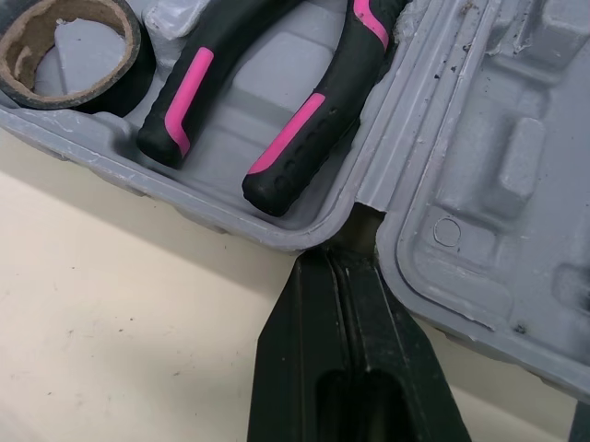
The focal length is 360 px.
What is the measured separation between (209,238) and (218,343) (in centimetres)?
2.9

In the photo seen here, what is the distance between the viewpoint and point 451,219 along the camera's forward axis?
0.096 meters

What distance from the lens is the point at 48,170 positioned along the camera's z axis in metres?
0.104

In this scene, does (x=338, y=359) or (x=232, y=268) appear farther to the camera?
(x=232, y=268)

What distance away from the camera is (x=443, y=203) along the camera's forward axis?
0.097 metres

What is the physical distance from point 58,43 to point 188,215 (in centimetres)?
6.7

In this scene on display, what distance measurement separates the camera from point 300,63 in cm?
10.8

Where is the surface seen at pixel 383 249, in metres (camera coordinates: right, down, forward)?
(0.019, 0.006, 0.080)

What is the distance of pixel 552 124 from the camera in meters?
0.107

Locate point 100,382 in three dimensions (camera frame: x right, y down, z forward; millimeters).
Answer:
(-50, 41, 93)

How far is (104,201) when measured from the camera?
10.3cm

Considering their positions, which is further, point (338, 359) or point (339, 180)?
point (339, 180)

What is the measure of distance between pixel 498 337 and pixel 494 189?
4.2 centimetres

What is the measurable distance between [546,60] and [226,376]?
0.437ft

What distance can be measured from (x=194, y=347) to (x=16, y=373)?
45 mm

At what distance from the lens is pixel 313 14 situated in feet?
0.374

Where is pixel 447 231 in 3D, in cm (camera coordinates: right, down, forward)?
(4.0, 0.2, 9.5)

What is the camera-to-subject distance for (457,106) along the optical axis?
0.092 m

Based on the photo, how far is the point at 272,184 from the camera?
3.27 inches

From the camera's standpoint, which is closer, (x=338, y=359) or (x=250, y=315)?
(x=338, y=359)

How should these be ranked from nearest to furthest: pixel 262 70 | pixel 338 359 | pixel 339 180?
pixel 338 359
pixel 339 180
pixel 262 70

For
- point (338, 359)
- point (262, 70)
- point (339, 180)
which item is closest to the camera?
point (338, 359)
